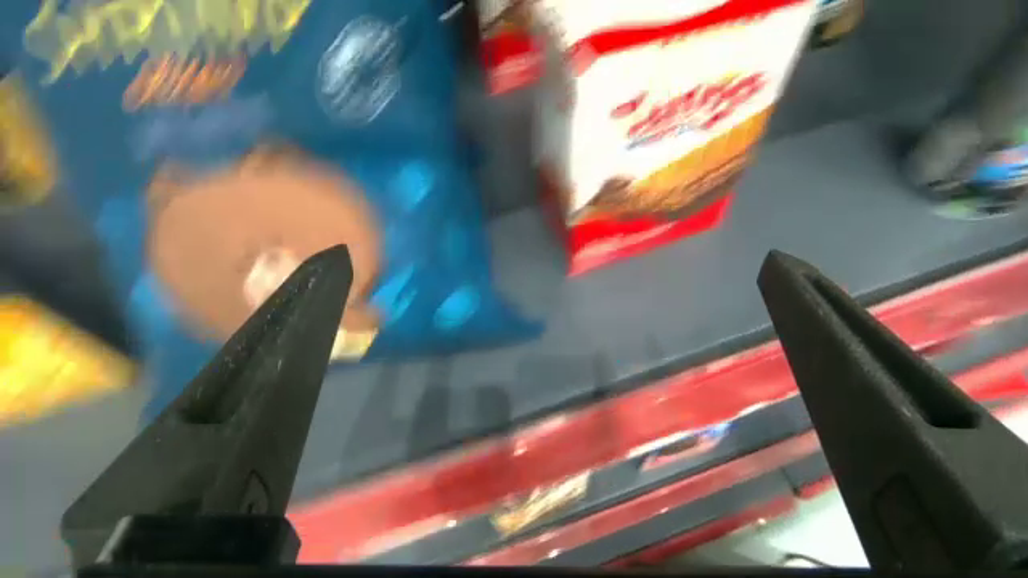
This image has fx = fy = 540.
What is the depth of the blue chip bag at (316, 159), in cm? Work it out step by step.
Actual span ≈ 14.5 cm
Opposite edges: (79, 205), (459, 133)
Span in the image = √((459 − 79)² + (205 − 133)²) = 387 px
Depth = focal length × actual span / span in the image = 540 × 14.5 / 387 = 20.2 cm
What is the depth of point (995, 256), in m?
0.316
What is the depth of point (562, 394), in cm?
26.9
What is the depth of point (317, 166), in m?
0.198
